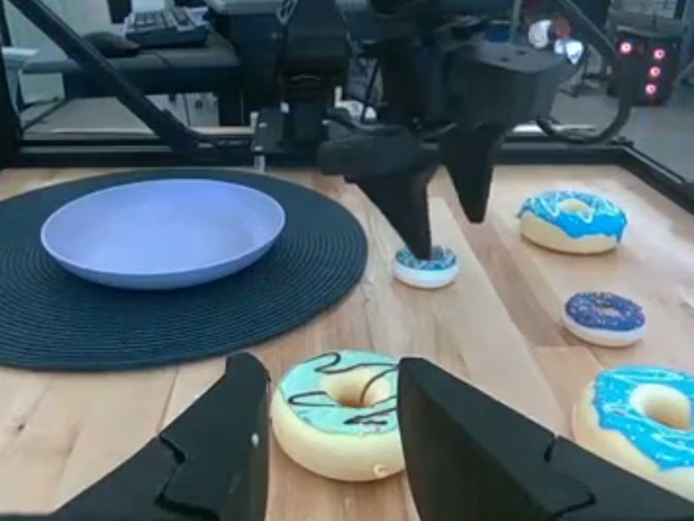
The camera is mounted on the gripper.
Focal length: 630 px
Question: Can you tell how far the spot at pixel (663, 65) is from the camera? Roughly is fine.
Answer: 171 inches.

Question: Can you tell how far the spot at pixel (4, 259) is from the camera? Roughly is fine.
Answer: 19 inches.

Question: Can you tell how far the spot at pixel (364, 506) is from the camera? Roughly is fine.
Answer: 11 inches.

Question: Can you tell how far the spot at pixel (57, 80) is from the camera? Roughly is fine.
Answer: 33 inches.

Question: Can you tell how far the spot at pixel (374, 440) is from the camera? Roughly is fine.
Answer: 11 inches.

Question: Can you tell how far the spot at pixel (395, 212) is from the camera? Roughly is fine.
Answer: 17 inches.

